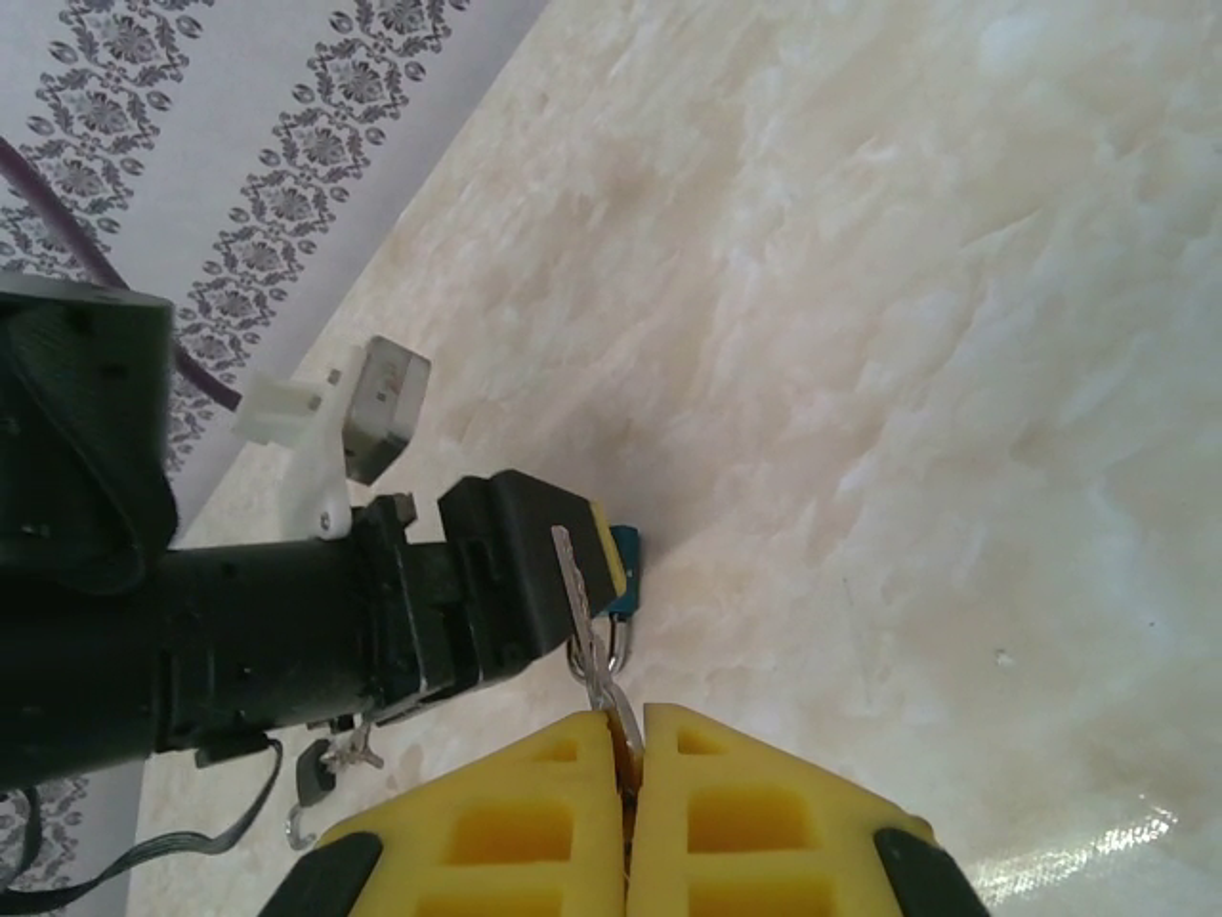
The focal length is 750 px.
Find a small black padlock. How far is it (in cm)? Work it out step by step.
Pixel: (316, 782)
Edge pixels: (316, 742), (316, 803)
Span in pixels = 803 - 742 = 61 px
Real span ≈ 3.5 cm
Depth = focal length * real span / span in pixels = 750 * 3.5 / 61 = 43.0 cm
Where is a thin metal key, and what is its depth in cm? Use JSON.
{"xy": [621, 726], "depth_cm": 8.4}
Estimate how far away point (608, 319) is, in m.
0.362
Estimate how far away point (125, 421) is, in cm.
16.6
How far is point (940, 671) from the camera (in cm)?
20.6
